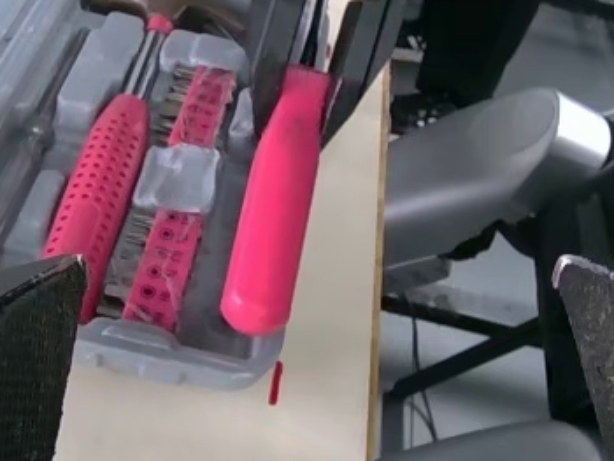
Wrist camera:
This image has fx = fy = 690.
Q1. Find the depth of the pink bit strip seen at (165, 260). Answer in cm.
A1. 22.9 cm.

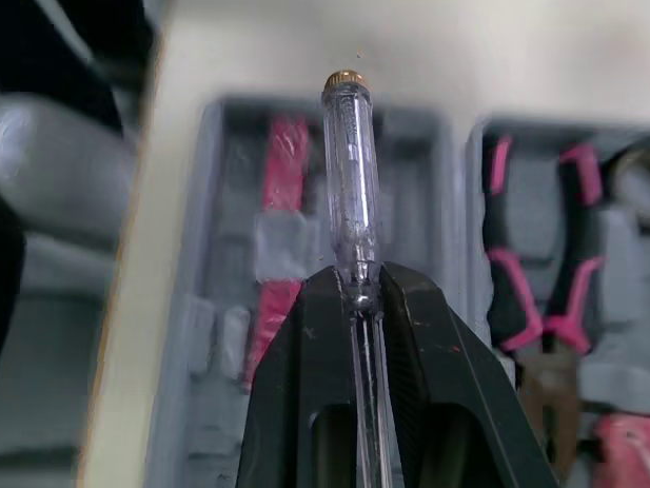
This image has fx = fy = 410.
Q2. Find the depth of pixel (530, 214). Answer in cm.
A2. 19.4 cm.

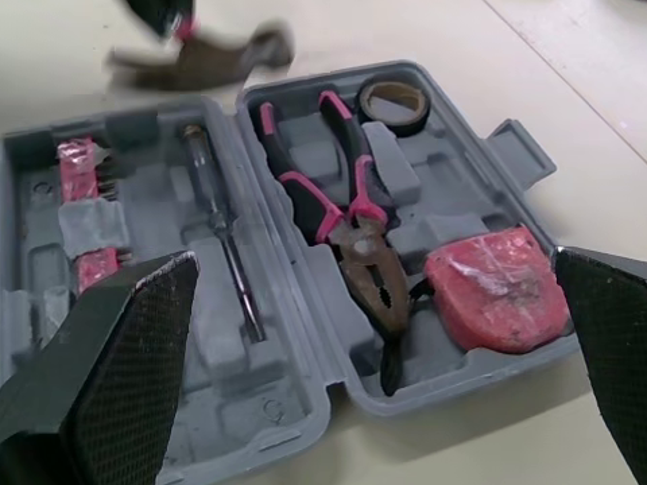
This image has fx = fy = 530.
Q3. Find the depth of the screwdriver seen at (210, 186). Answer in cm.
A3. 26.9 cm.

